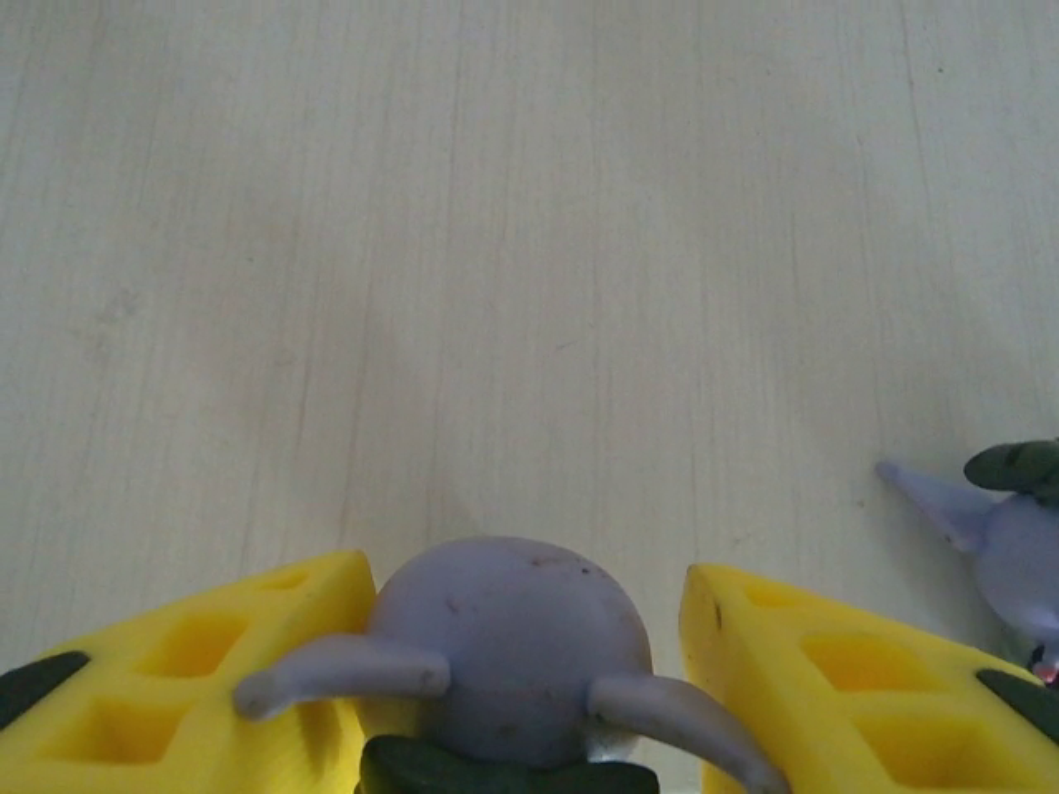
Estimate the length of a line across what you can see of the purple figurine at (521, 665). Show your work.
True size ≈ 2.5 cm
Edges: (508, 761), (538, 542)
Apparent size = √((538 - 508)² + (761 - 542)²) = 221 px
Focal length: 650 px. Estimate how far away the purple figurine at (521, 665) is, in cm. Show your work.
Distance from the camera = focal length × true size / apparent size = 650 × 2.5 / 221 = 7.4 cm
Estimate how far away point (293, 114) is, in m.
0.136
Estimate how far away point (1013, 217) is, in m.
0.154
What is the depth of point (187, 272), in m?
0.126
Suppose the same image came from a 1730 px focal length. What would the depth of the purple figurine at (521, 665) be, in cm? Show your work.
Distance from the camera = focal length × true size / apparent size = 1730 × 2.5 / 221 = 19.6 cm
